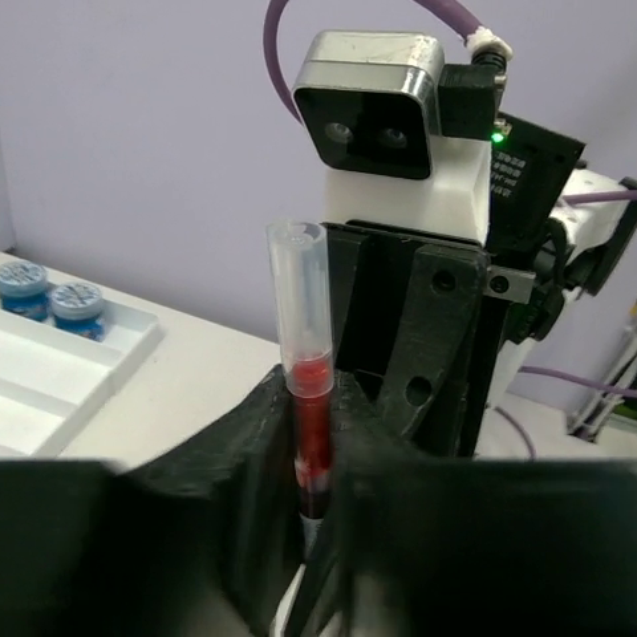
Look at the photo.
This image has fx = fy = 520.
What is the separation between the fingertips and the red pen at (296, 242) (cm)? Roughly 6.0 cm
